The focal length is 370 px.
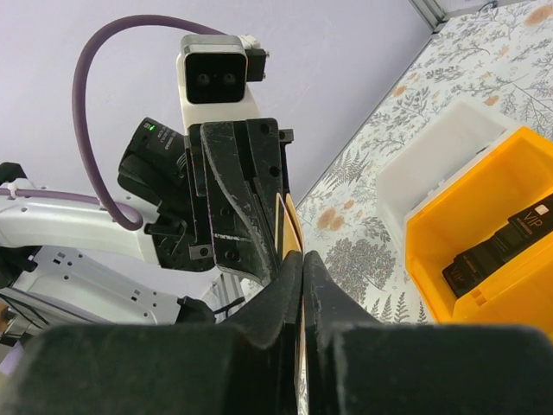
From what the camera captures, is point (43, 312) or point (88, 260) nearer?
point (88, 260)

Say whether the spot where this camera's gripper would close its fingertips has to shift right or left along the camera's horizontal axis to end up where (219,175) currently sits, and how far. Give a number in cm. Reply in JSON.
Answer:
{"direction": "left", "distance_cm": 4.7}

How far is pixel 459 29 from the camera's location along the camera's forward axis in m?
0.680

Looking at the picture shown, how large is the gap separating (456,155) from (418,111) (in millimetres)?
198

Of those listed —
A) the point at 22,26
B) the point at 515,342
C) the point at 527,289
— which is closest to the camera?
the point at 515,342

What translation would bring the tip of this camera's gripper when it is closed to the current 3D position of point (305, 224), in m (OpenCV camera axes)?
(0.046, 0.012, 0.573)

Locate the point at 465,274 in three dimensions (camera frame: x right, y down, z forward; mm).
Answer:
(191, 67, 361)

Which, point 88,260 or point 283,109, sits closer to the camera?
point 88,260

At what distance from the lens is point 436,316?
331 mm

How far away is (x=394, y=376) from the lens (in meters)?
0.030

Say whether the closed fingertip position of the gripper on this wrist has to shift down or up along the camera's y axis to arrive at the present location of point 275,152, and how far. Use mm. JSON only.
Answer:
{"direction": "up", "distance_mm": 57}

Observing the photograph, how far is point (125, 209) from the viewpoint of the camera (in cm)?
38.5

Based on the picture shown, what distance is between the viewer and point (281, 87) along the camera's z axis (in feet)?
2.628

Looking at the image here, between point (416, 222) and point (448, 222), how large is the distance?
0.033 meters

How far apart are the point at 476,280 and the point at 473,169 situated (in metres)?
0.108

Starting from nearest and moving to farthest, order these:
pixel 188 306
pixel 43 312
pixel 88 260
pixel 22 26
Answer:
1. pixel 88 260
2. pixel 188 306
3. pixel 22 26
4. pixel 43 312

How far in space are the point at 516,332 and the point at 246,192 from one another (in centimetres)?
20.9

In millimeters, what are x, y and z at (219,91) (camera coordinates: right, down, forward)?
(-40, -83, 271)

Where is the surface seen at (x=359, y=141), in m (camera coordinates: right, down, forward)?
(0.167, -0.133, 0.741)

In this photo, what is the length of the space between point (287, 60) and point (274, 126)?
0.580 meters

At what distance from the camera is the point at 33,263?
0.462 m

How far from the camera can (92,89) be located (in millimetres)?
720

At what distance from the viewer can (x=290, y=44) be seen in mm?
777

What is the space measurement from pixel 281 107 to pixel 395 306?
52.6 centimetres

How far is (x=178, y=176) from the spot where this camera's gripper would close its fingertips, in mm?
213

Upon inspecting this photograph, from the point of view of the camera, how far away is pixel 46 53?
0.686 m
